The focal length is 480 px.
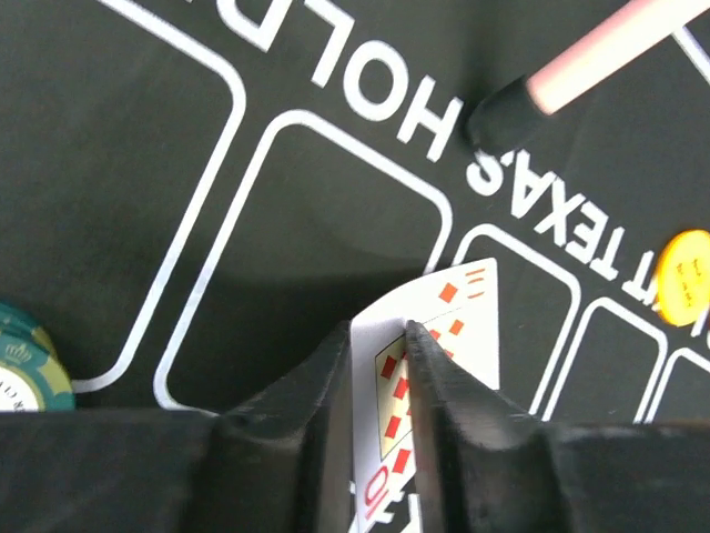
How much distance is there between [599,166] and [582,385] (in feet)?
0.324

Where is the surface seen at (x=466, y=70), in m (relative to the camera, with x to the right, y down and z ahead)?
(0.038, -0.067, 0.163)

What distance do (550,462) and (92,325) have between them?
0.121m

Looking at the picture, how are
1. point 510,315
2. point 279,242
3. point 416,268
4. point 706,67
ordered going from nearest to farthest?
point 279,242 → point 416,268 → point 510,315 → point 706,67

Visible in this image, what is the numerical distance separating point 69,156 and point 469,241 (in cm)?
12.4

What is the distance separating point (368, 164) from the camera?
6.00 inches

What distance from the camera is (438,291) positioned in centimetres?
16.5

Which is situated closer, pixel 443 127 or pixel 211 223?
pixel 211 223

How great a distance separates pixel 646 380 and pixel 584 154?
125 mm

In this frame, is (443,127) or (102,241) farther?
(443,127)

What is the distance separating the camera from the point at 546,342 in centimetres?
19.9

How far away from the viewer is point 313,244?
148mm

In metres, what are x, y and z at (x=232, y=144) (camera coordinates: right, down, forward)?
(-0.033, -0.033, 0.134)

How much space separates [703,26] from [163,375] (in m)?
0.274

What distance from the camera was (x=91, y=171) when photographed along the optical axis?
0.396ft

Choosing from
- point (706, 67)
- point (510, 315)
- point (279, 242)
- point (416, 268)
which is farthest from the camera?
point (706, 67)

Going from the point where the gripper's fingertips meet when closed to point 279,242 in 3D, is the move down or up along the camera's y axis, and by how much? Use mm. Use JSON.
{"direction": "up", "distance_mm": 35}

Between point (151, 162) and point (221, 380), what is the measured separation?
0.063 meters

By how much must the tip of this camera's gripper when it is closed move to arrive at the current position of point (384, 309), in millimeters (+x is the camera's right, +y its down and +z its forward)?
(2, -15, 3)

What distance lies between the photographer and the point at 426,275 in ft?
0.538

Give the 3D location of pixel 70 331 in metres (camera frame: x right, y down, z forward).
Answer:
(-0.071, 0.016, 0.124)

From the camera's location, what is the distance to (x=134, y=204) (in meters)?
0.126

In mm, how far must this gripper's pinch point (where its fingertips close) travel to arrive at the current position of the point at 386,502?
49

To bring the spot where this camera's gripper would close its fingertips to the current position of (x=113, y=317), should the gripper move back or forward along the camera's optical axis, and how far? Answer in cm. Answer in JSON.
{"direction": "back", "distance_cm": 2.0}

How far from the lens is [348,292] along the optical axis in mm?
156

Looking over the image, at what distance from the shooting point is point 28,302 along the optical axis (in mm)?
119

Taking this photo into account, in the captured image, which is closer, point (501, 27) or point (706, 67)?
point (501, 27)
